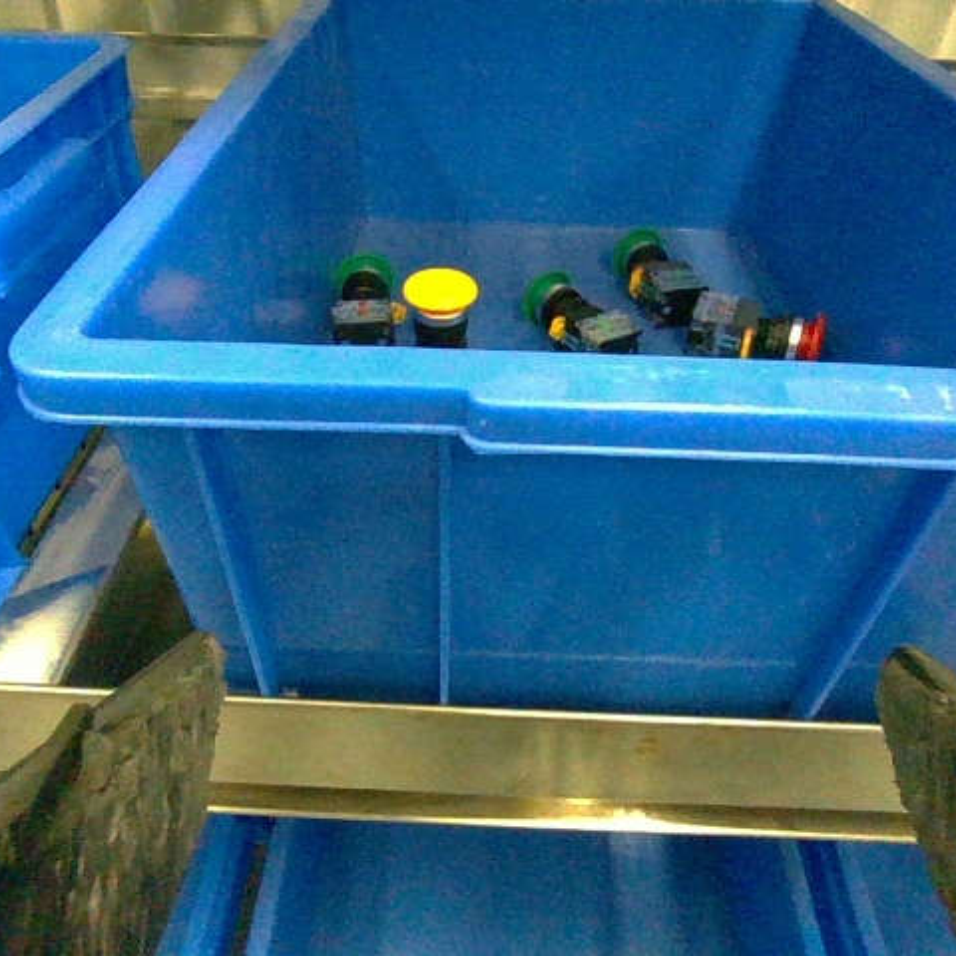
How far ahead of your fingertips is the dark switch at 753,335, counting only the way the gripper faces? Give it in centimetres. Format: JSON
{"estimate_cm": 37.5}
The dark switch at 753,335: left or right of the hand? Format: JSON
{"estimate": "right"}
